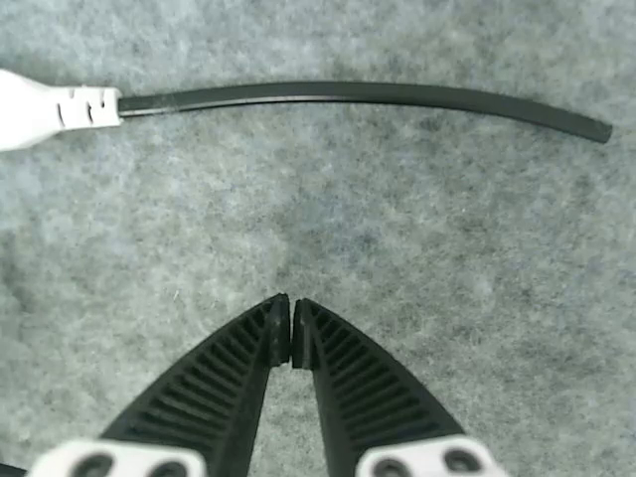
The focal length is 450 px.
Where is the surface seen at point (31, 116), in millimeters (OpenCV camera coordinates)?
(-72, -30, 116)

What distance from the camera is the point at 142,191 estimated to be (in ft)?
0.42

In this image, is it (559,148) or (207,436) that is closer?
(207,436)

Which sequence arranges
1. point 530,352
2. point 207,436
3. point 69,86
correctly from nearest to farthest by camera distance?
1. point 207,436
2. point 69,86
3. point 530,352

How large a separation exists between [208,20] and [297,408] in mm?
116

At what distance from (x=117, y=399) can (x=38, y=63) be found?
0.10 metres

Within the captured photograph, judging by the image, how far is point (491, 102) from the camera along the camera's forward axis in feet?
0.40

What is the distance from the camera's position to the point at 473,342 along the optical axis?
5.44 inches

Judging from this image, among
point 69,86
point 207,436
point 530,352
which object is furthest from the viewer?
point 530,352

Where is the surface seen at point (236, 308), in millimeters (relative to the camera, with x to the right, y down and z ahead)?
(-23, 22, 136)

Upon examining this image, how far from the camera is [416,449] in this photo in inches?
2.99

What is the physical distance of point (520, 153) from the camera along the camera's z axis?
0.13 metres

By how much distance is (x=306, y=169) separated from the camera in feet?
0.42

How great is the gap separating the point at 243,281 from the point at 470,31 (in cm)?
9.3

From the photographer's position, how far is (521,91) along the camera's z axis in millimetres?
124

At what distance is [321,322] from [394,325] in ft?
0.09

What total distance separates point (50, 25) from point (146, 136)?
0.04 m

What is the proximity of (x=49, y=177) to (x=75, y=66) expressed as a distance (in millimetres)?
32

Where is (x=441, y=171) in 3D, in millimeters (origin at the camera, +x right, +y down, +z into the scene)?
(36, -18, 128)

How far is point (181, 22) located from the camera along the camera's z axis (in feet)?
0.39

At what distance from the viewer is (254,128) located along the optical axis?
125mm

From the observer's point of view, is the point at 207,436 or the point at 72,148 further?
the point at 72,148
